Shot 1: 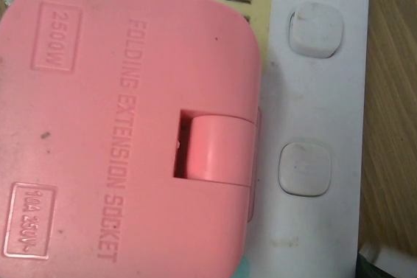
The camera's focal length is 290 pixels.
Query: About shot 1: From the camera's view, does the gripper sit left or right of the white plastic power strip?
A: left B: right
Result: A
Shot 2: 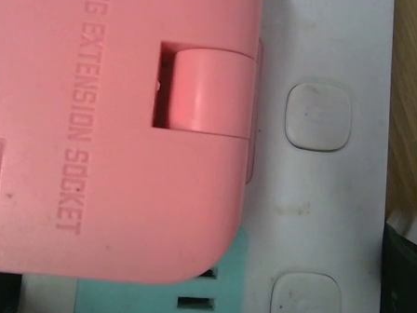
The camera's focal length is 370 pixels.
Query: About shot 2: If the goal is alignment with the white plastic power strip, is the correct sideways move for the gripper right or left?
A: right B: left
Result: A
